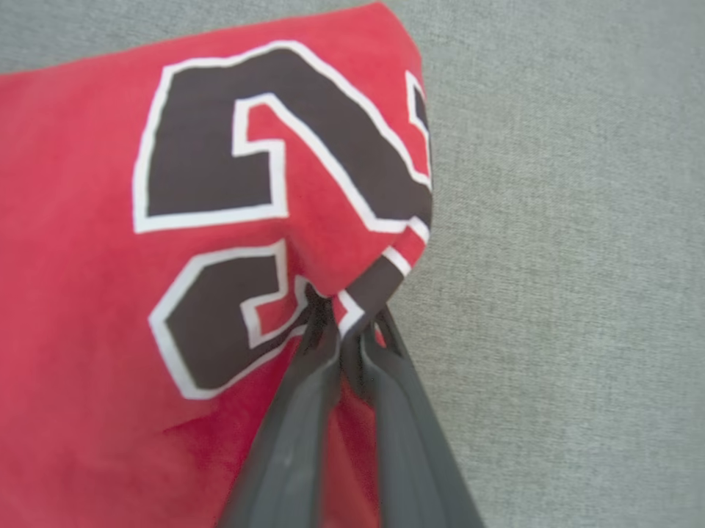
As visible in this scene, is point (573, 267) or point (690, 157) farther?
point (690, 157)

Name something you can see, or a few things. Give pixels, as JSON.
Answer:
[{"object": "garment", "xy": [38, 257]}]

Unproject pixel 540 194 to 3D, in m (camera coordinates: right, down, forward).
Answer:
(0.078, -0.029, 0.148)

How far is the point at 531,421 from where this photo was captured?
13.2 centimetres

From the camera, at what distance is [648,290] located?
149 millimetres

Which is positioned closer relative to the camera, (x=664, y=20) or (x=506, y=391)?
(x=506, y=391)

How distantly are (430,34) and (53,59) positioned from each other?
143 mm

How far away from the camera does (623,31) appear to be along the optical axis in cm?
17.9

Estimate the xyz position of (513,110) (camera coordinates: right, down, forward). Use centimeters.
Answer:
(6.8, -6.5, 15.4)

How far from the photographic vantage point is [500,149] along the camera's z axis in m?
0.149

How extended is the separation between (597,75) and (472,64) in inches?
2.55

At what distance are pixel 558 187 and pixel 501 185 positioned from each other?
2.7cm

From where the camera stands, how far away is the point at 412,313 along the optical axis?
0.429ft

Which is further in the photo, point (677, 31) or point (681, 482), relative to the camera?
point (677, 31)

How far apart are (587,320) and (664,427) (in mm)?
60

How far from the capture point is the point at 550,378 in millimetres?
135

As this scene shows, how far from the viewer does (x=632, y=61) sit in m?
0.175

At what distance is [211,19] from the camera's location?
5.55 inches
